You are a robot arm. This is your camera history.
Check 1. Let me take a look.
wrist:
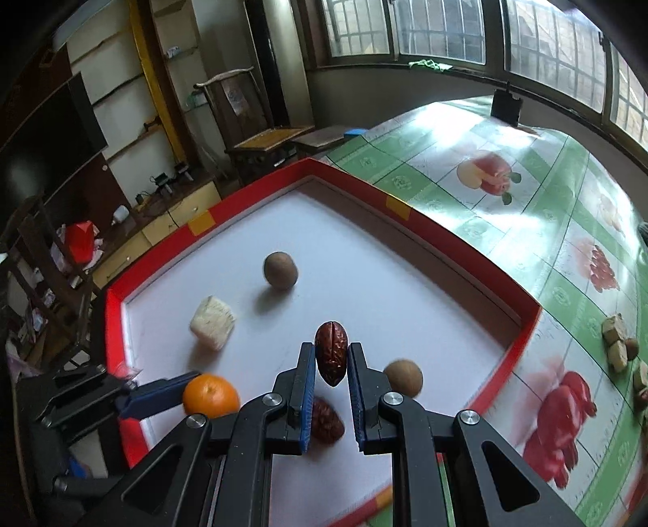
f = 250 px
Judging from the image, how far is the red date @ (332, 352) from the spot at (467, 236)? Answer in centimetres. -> Around 17.3 centimetres
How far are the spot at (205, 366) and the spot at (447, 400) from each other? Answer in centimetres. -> Around 15.5 centimetres
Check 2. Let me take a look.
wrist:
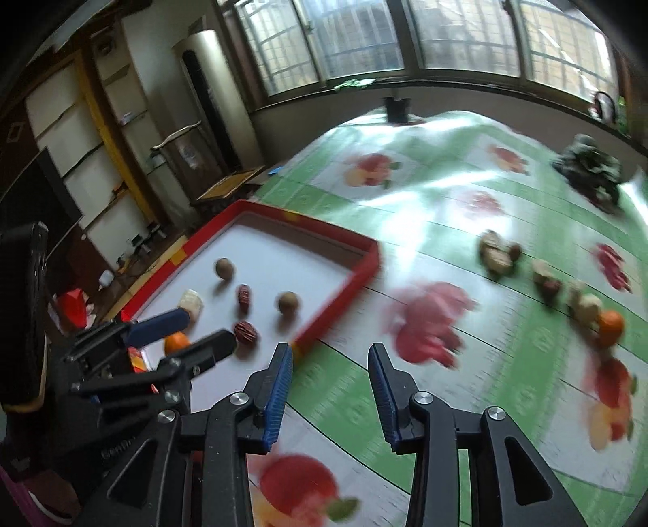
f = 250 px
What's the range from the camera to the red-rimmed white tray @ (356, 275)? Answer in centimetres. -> Around 21.5 centimetres
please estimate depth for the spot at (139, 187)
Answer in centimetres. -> Around 139.7 centimetres
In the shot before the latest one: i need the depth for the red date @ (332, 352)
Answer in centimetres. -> Around 11.5 centimetres
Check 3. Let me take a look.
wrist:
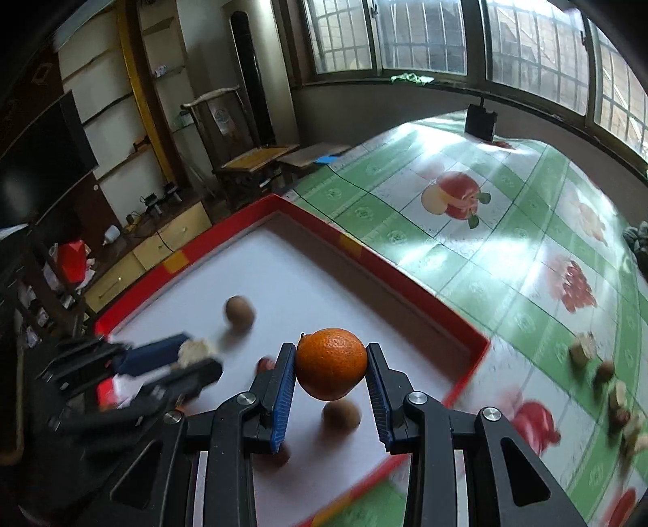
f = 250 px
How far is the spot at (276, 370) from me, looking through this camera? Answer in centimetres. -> Around 9.7 centimetres
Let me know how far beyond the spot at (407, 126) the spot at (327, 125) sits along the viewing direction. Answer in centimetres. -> Around 119.8 centimetres
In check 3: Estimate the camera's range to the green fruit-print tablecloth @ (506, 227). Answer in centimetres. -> Around 23.6 centimetres
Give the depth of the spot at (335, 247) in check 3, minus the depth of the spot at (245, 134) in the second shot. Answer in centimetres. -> -139.1 centimetres
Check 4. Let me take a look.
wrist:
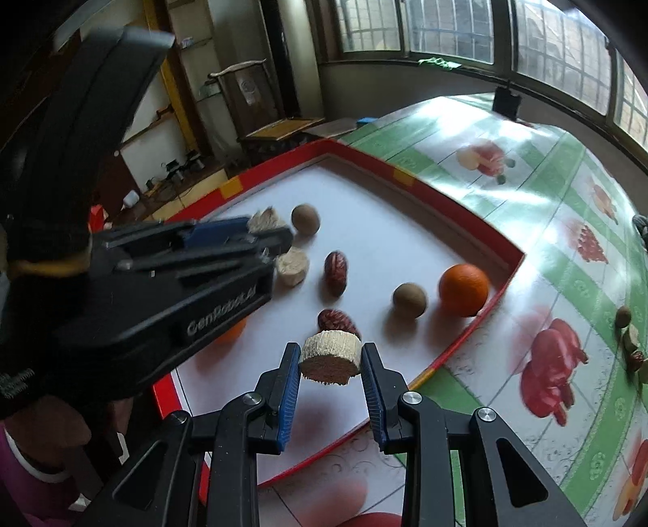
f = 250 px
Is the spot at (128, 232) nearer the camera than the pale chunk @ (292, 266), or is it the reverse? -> The spot at (128, 232)
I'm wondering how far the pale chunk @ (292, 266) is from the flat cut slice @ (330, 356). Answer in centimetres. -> Around 8.6 centimetres
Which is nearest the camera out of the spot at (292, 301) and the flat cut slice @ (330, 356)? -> The flat cut slice @ (330, 356)
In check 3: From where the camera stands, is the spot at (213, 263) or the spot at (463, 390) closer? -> The spot at (463, 390)
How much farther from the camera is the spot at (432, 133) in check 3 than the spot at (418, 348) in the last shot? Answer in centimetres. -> 17.5 centimetres
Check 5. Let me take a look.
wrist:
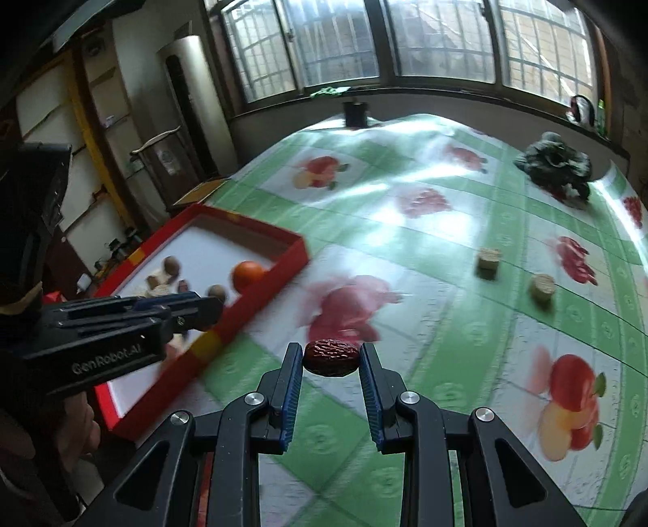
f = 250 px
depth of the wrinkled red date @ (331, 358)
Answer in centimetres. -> Around 11.4 centimetres
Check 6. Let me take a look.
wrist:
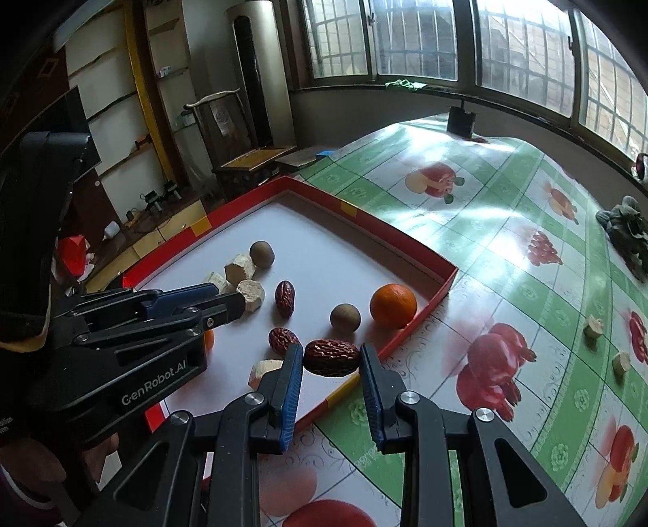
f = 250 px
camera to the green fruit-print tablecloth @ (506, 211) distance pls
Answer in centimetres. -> Around 28.6 centimetres
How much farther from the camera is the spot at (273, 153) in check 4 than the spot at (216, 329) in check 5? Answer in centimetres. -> 114.5 centimetres
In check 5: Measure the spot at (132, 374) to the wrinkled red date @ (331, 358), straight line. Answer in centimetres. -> Around 22.4 centimetres
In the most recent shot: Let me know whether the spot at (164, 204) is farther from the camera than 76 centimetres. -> Yes
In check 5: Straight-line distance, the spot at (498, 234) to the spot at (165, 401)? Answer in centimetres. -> Around 37.7 centimetres
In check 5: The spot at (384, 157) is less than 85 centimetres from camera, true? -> Yes
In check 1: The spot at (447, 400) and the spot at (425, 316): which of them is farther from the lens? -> The spot at (425, 316)
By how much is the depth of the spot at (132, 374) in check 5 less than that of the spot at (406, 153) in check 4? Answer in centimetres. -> 9.0 centimetres
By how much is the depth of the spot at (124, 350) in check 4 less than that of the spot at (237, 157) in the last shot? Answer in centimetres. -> 145.5 centimetres
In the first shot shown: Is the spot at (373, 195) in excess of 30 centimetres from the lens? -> No
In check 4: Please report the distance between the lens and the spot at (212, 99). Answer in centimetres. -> Around 130.0 centimetres
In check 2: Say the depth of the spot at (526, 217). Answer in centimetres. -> Around 24.3 centimetres
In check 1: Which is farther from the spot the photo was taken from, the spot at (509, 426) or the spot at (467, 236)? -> The spot at (467, 236)
